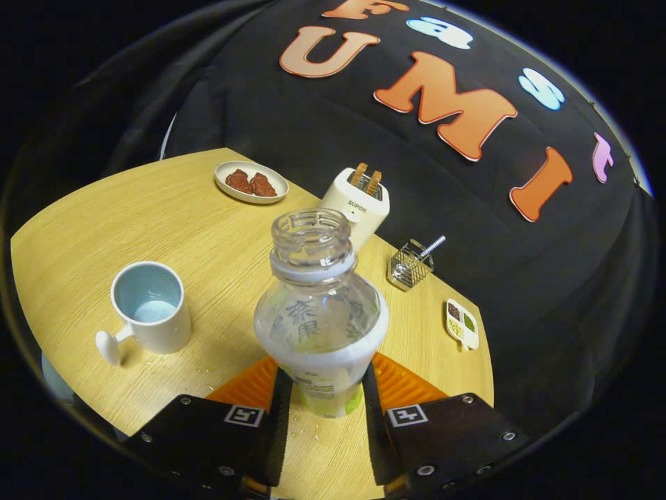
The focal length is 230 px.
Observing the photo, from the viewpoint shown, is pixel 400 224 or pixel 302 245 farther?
pixel 400 224

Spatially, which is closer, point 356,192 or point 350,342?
point 350,342

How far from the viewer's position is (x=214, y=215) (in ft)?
1.347

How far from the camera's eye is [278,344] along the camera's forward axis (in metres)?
0.083

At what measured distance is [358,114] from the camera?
542 mm

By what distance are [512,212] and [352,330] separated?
0.740 metres

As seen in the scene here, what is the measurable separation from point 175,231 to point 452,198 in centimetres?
69.1

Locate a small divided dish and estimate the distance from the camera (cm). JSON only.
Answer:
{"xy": [461, 323], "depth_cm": 51.3}

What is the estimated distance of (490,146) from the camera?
46.8 cm

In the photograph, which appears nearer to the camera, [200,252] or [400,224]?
[200,252]

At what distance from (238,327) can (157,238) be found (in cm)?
22.1

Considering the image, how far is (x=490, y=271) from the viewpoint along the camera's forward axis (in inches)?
25.77

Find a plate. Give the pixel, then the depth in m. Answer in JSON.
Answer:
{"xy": [252, 182], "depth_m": 0.548}

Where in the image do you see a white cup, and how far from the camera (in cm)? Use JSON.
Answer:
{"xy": [151, 307], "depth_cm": 20.8}

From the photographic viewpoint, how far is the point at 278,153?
68.2cm

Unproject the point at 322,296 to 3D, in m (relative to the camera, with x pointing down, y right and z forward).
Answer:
(0.020, -0.004, 0.084)

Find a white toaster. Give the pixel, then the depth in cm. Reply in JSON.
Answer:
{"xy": [356, 204], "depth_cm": 38.5}

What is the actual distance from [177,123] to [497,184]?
4.237 ft

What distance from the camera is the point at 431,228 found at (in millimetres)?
654

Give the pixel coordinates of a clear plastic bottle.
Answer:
(318, 305)

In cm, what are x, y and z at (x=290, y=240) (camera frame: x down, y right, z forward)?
(-0.4, -1.4, 7.3)

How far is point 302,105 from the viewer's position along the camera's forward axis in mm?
573

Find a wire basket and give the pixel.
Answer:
[411,264]
